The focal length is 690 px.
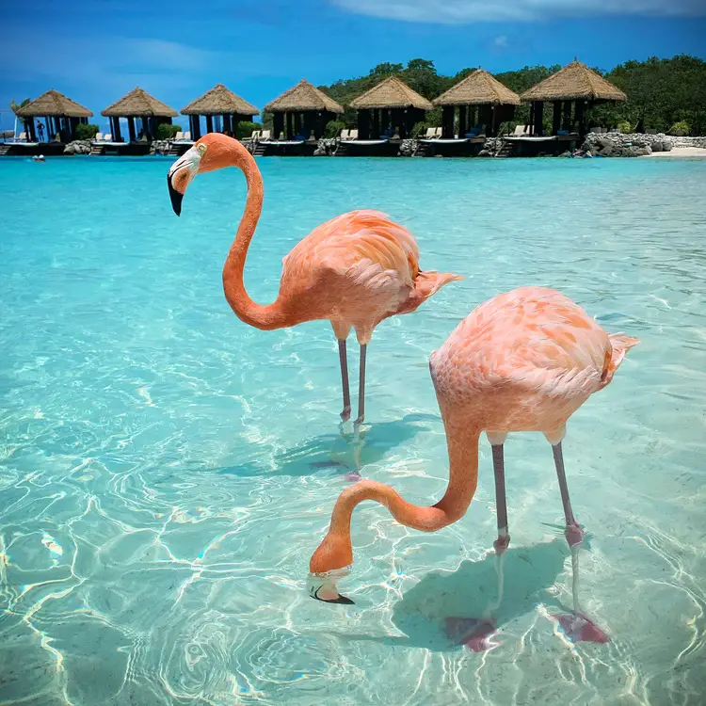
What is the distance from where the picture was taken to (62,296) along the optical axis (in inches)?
318

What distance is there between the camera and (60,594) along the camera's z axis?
9.73ft

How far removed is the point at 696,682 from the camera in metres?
2.43

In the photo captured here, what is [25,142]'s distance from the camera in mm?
52062

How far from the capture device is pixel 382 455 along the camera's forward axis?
4203 mm

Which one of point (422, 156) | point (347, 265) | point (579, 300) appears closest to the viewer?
point (347, 265)

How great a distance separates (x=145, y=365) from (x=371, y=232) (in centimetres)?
269

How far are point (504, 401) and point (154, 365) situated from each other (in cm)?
393

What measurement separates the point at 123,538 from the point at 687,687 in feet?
8.19

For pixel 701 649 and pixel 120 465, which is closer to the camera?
pixel 701 649

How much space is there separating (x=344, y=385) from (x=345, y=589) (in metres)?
1.52

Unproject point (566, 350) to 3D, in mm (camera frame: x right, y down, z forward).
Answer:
(825, -9, 2664)

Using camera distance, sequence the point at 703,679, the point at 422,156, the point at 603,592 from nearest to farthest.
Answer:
1. the point at 703,679
2. the point at 603,592
3. the point at 422,156

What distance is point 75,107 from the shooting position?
159ft

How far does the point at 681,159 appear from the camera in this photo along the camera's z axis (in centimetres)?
3092

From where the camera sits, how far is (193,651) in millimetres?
2658

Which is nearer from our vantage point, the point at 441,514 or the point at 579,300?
the point at 441,514

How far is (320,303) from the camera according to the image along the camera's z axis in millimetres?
3781

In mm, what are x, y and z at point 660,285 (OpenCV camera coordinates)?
(3316, -726, 7426)

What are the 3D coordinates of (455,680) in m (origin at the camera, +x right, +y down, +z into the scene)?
(0.37, 1.19, 2.50)

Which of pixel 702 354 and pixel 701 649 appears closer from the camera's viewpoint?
pixel 701 649

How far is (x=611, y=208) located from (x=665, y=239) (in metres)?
4.18

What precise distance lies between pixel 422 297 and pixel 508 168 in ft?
81.7
